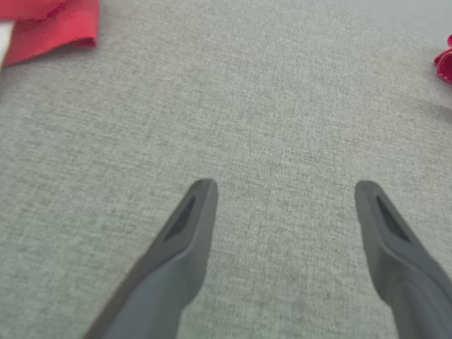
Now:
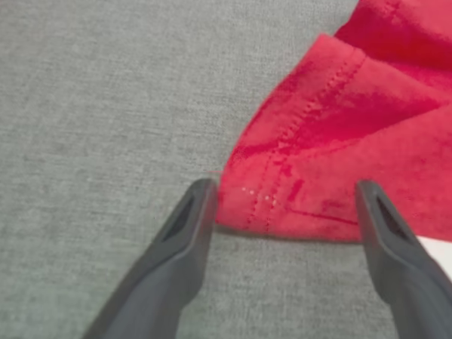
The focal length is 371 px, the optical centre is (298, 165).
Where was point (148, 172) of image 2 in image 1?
[253, 219]
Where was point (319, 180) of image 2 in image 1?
hidden
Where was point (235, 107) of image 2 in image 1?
[319, 167]
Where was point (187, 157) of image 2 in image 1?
[283, 209]
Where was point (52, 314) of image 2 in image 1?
[182, 337]
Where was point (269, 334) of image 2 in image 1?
out of view
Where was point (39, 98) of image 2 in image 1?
[157, 138]
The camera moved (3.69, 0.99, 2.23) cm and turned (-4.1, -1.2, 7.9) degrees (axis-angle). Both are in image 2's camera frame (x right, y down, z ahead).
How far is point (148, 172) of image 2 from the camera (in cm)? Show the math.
Same point in image 1: (253, 219)
Lens distortion: small
Without the rotation = (253, 219) rotated by (4.1, 1.2, -7.9) degrees = (267, 197)
Shift in x = 267 - 148 = 119 px
Pixels from centre = 267 - 298 = -31 px
Depth = (focal length × move right - pixels from centre × move ahead) / shift = (371 × 3.69 - (-31) × 2.23) / 119 = (1368.99 - (-69.13)) / 119 = 1438.12 / 119 = 12.1 cm
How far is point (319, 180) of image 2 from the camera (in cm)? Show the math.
Same point in image 1: hidden, so can't triangulate
Estimated depth ≈ 12.0 cm
